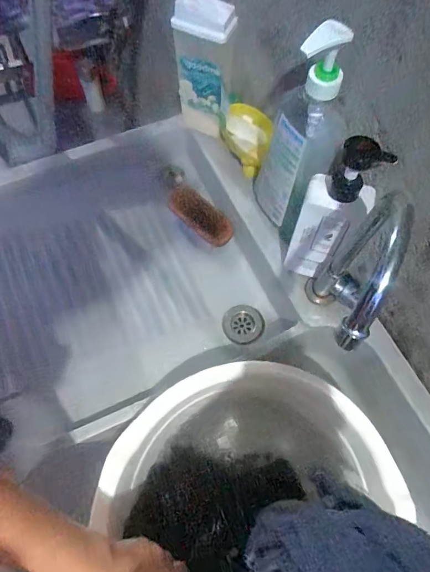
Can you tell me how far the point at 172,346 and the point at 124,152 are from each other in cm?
38.0

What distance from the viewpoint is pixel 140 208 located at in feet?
2.285

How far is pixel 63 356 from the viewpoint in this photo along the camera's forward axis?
584 millimetres

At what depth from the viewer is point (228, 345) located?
0.591 m

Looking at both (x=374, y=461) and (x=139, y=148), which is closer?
(x=374, y=461)

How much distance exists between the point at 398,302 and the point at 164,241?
0.392 meters

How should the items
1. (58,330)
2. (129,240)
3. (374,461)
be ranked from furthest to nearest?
(129,240)
(58,330)
(374,461)

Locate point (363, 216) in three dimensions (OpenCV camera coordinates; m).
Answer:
(0.175, -0.082, 0.450)

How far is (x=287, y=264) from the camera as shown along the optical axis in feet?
1.856

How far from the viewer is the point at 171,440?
58.9 cm

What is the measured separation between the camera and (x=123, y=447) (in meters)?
0.479

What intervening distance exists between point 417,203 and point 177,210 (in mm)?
402

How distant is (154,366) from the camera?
574mm

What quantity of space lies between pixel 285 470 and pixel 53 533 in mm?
319

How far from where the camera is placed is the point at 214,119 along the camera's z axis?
660mm

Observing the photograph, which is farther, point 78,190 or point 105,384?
point 78,190

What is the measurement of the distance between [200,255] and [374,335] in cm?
31.5

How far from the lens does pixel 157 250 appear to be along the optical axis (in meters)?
0.684

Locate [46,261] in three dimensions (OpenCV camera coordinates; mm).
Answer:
(-287, -42, 658)

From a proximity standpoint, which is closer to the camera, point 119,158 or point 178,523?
point 178,523

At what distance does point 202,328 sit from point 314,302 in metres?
0.177

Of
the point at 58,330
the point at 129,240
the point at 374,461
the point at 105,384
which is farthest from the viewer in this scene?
the point at 129,240

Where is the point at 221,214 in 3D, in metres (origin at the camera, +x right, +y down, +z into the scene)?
(0.012, -0.124, 0.670)
